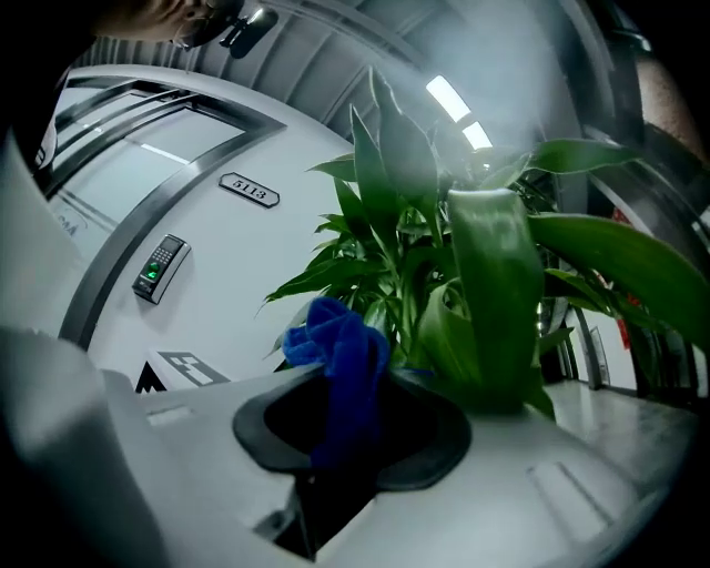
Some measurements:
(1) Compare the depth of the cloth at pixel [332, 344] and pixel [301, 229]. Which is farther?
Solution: pixel [301, 229]
